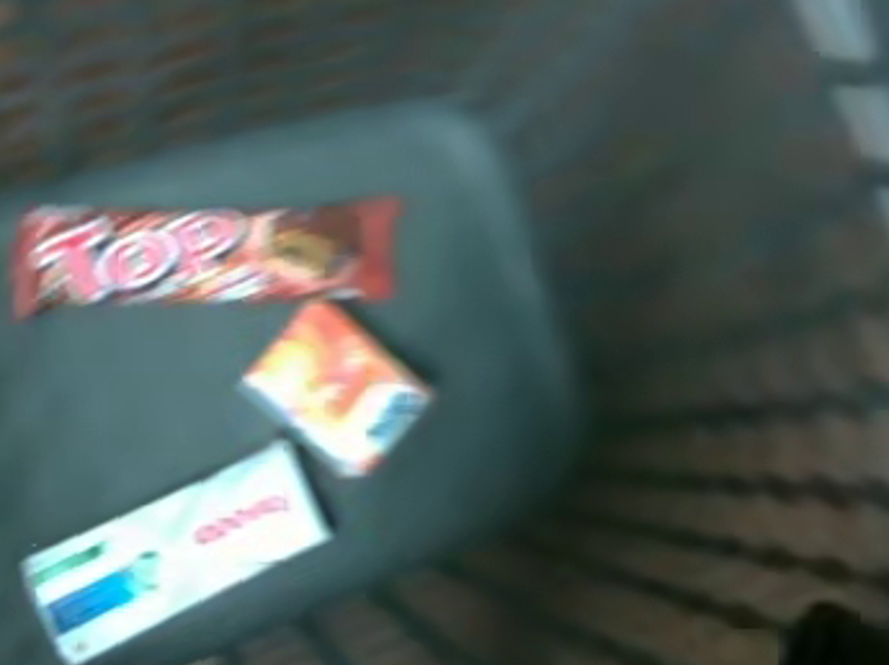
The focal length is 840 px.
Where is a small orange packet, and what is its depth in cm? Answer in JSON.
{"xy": [333, 390], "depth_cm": 39.4}
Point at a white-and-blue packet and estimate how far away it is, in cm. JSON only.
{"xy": [173, 560], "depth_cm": 37.2}
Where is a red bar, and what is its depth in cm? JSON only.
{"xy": [207, 256], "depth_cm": 39.7}
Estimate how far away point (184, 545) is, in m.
0.374
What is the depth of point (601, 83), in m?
0.359
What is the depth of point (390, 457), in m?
0.418
